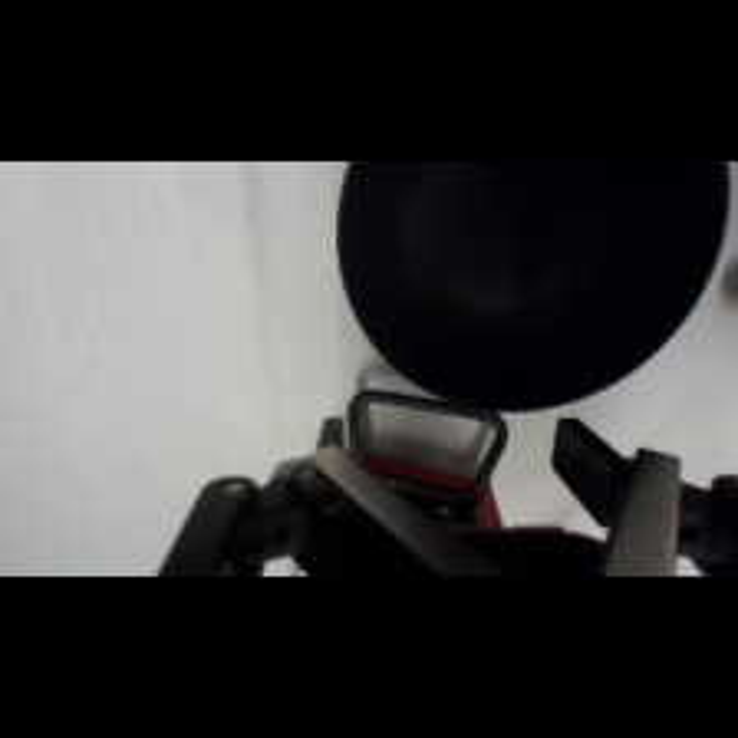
What's the camera's distance to pixel (528, 469) (inches)? Return JSON. Answer: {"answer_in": 11.6}
At what distance from the camera does pixel (153, 357) appear (inches)? Return JSON. Answer: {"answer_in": 12.3}
What's the distance to pixel (97, 429) from the camera position (inches)? Return JSON. Answer: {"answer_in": 13.5}
Which is closer: pixel (192, 406), pixel (719, 406)? Return JSON. Answer: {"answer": "pixel (719, 406)"}
Depth of pixel (278, 205) from the viewer (inches)? Return JSON. Answer: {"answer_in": 10.4}
Compute the depth of pixel (334, 186) in camera coordinates. [inches] Return JSON. Answer: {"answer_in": 10.1}
